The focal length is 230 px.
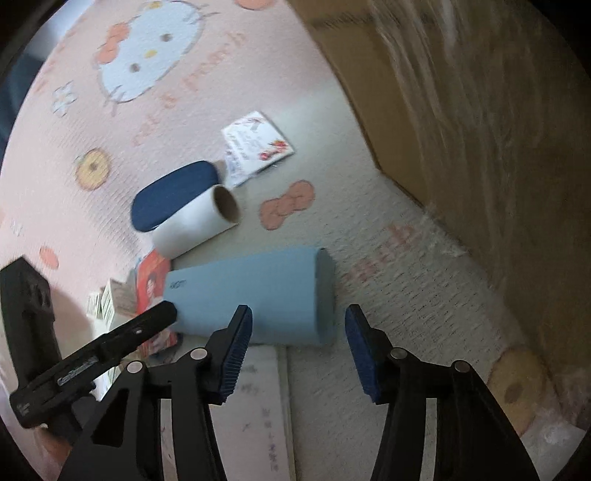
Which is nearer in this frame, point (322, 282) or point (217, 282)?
point (322, 282)

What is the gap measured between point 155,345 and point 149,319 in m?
0.065

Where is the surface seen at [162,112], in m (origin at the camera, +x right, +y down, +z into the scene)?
(-0.172, -0.174, 0.216)

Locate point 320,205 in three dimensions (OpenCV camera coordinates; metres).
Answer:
(0.017, -0.032, 0.166)

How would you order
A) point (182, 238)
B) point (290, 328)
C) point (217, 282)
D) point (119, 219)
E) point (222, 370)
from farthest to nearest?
point (119, 219), point (182, 238), point (217, 282), point (290, 328), point (222, 370)

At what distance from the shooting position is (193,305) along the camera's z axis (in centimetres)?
15.3

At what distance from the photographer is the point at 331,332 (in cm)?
12.3

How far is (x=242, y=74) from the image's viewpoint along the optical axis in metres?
0.217

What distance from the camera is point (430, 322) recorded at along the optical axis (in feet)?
0.323

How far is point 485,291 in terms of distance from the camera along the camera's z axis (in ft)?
0.284

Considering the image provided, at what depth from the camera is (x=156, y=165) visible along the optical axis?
0.249m

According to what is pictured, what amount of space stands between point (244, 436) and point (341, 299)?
121 mm

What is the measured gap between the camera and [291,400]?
0.117 m

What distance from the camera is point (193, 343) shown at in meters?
0.173

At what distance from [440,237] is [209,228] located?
180 millimetres

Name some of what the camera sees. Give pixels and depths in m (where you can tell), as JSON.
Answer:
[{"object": "cardboard box", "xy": [462, 111]}, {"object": "white notebook", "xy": [255, 407], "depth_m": 0.123}, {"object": "dark blue glasses case", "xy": [172, 194]}, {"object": "white paper roll", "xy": [196, 226], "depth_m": 0.191}]

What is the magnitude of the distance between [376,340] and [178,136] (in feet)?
0.994

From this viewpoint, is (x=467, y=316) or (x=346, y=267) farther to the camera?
(x=346, y=267)
